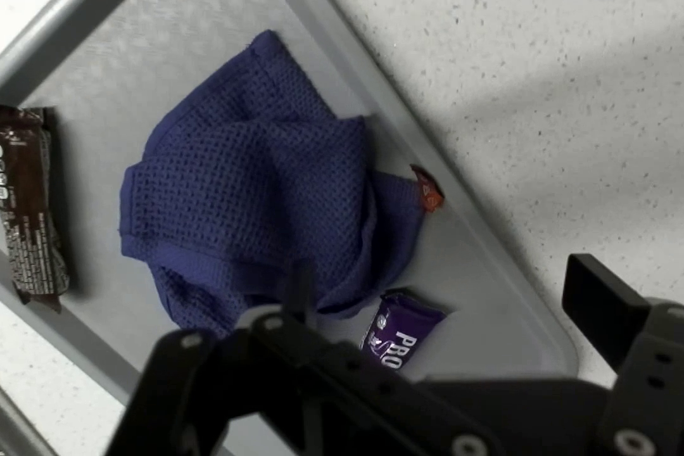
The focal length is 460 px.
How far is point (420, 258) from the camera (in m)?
0.317
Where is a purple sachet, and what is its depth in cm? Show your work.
Pixel: (402, 326)
Endpoints: (375, 314), (421, 342)
Apparent size = sqrt((421 - 375)^2 + (342 - 314)^2) = 54 px
True size ≈ 3.7 cm
Depth = focal length * true size / apparent size = 460 * 3.7 / 54 = 31.5 cm
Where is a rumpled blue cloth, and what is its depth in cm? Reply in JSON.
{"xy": [248, 190], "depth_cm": 25.5}
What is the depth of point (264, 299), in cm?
28.4
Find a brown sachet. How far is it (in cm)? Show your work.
Pixel: (21, 202)
Endpoints: (12, 107), (35, 300)
Apparent size = sqrt((35 - 12)^2 + (300 - 107)^2) = 194 px
True size ≈ 12.6 cm
Depth = focal length * true size / apparent size = 460 * 12.6 / 194 = 29.9 cm
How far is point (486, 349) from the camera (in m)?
0.344
